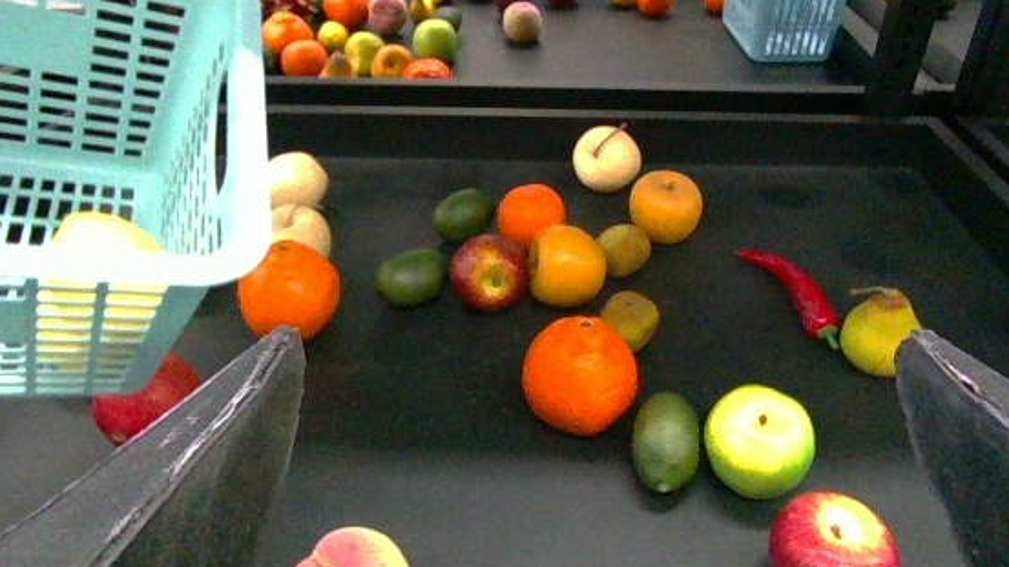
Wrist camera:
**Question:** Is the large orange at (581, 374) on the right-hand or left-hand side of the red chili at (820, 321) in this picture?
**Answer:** Left.

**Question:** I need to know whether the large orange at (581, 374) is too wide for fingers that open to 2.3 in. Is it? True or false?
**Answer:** True.

